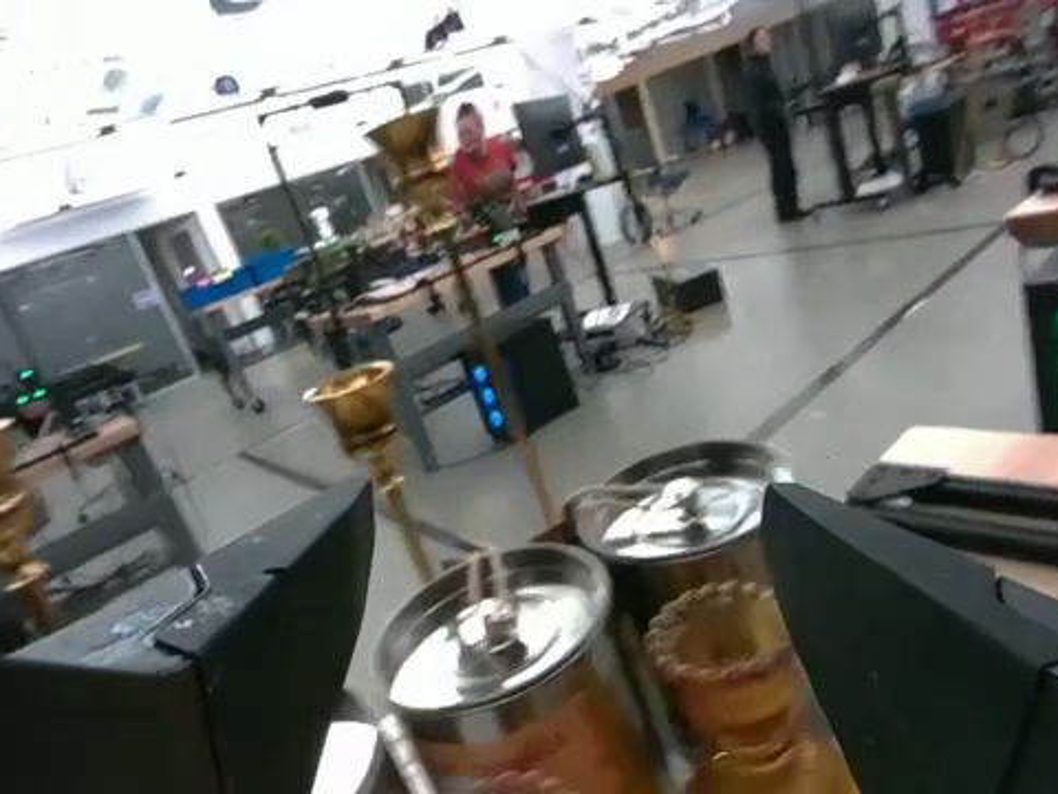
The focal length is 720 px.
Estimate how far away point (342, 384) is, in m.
0.266
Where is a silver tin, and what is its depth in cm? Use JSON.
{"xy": [501, 676], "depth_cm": 20.1}
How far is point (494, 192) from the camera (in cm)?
362.0
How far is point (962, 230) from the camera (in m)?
4.047
